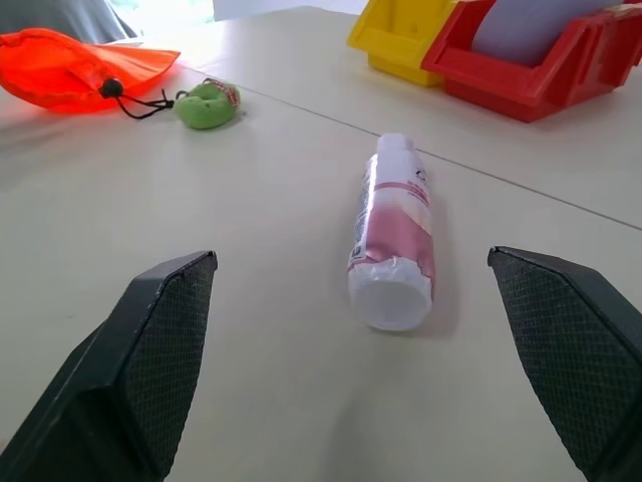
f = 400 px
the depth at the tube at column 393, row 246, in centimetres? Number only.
16.5

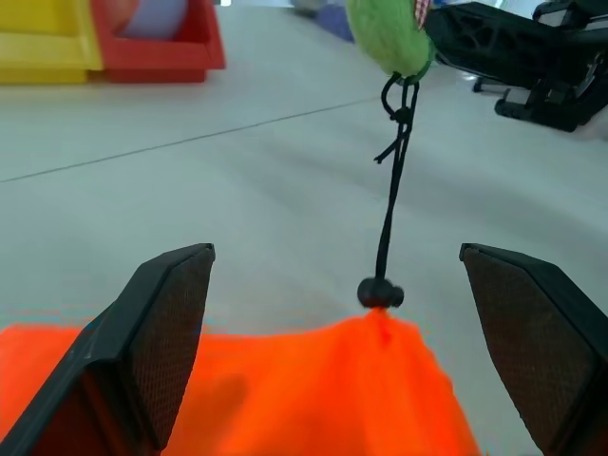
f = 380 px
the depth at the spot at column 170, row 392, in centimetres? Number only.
7.2

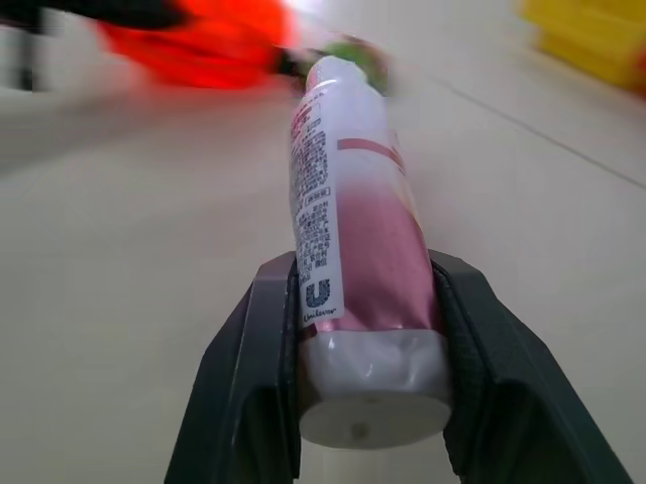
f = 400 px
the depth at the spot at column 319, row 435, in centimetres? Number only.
7.0

